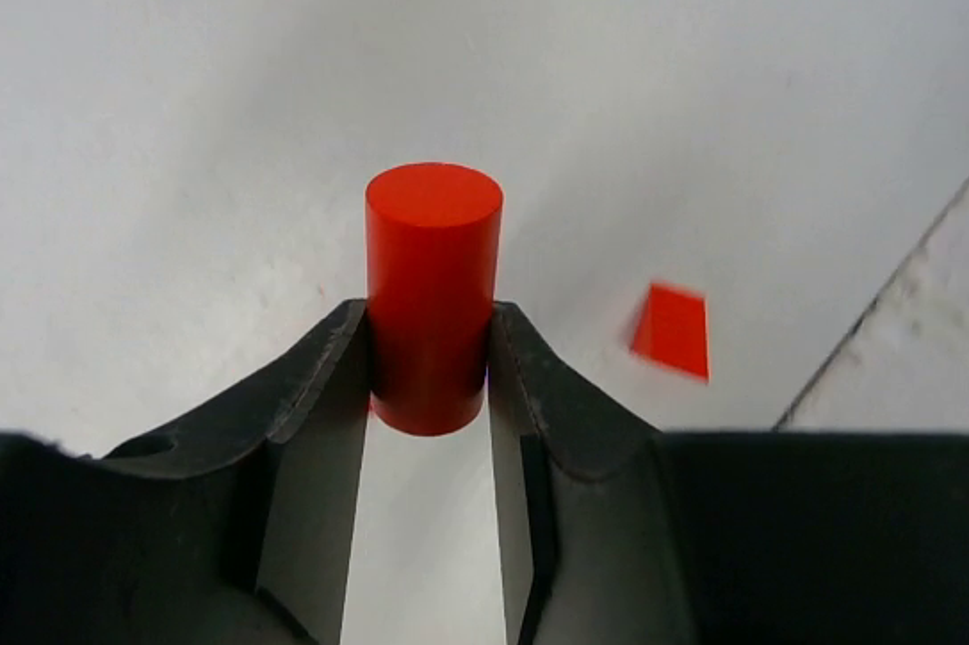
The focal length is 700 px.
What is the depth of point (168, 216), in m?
0.309
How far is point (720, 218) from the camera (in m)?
0.316
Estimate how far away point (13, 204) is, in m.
0.307
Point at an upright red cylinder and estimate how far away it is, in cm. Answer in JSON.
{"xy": [431, 246], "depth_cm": 11.3}
